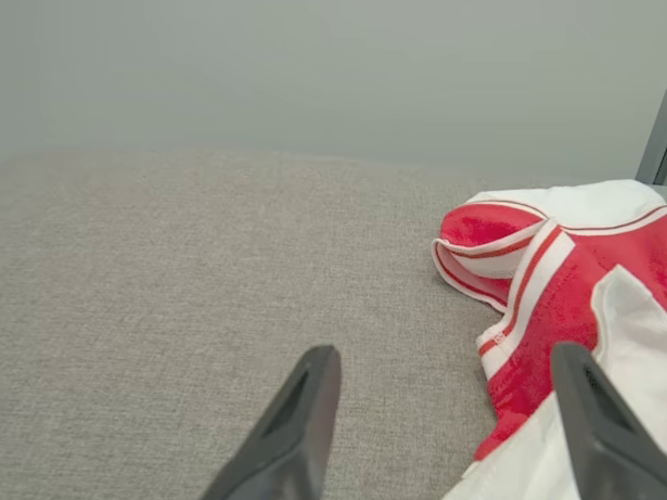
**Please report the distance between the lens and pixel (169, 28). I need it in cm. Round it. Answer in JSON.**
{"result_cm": 73}

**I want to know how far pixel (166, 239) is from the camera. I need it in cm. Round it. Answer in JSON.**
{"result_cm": 34}

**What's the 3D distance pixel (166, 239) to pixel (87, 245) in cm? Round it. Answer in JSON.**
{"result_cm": 4}

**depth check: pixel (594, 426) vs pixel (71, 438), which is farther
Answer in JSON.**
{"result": "pixel (71, 438)"}

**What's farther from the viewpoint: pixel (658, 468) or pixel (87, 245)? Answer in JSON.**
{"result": "pixel (87, 245)"}

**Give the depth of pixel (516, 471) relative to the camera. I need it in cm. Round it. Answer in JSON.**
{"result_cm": 15}

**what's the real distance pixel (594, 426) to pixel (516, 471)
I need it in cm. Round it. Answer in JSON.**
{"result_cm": 9}

